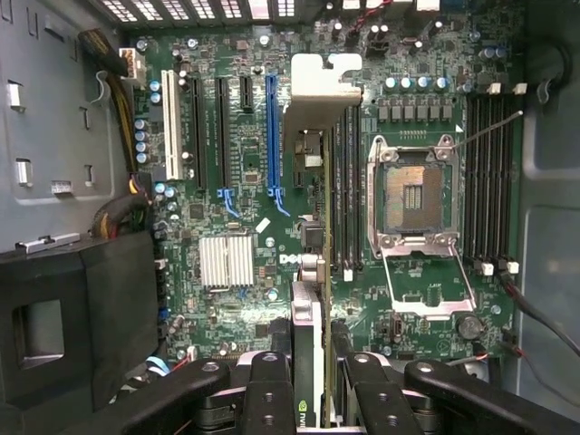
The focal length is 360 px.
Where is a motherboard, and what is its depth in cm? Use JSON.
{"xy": [420, 189], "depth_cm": 29.7}
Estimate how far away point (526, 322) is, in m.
0.296
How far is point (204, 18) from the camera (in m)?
0.275
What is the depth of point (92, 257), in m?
0.200
